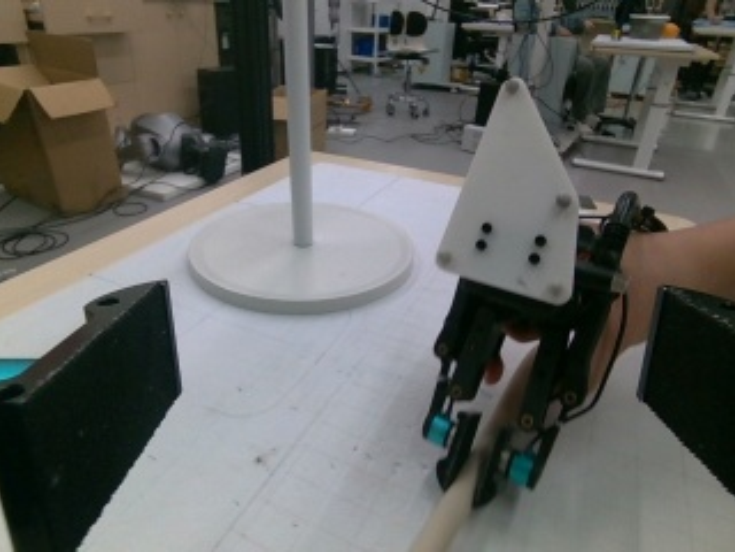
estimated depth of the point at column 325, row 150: 3.034m
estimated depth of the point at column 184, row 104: 3.071m
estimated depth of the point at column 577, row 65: 3.531m
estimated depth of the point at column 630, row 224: 0.234m
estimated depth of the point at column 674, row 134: 3.830m
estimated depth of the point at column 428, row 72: 4.289m
